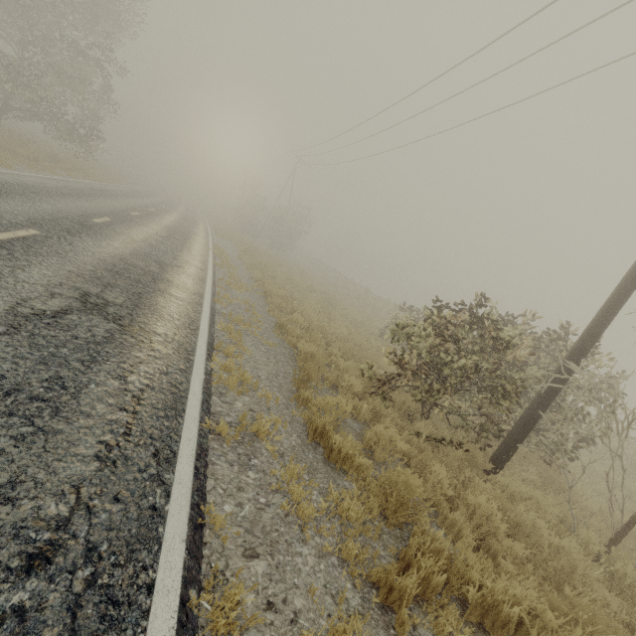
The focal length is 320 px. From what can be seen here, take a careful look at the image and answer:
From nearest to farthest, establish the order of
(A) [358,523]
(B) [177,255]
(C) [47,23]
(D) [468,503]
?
(A) [358,523], (D) [468,503], (B) [177,255], (C) [47,23]

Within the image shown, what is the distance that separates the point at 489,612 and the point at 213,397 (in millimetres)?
3824

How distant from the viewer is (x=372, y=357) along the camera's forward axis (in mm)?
9453

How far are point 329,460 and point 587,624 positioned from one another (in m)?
3.24

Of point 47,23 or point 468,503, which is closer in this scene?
point 468,503

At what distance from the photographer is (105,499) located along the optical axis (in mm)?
2344

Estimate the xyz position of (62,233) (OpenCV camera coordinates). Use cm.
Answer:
(-582, -193, 724)

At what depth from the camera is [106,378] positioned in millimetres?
3531

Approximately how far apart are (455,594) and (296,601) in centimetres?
183

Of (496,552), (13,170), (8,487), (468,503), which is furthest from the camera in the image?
(13,170)

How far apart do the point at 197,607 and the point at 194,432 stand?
5.30 ft

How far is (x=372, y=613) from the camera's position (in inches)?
106

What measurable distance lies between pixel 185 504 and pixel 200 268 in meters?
9.37

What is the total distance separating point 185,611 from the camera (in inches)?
78.9

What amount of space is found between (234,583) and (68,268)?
5.78 metres

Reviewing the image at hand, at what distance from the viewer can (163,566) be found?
2143 mm

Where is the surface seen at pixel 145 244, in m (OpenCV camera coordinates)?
(-5.45, -2.31, 10.05)

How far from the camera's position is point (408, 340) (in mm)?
7117

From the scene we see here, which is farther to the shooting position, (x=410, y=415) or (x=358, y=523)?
(x=410, y=415)

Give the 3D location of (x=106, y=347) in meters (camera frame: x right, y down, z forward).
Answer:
(-2.69, 0.37, 4.05)

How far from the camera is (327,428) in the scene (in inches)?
183

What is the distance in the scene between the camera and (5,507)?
1987 mm

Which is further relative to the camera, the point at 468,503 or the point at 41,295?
the point at 468,503
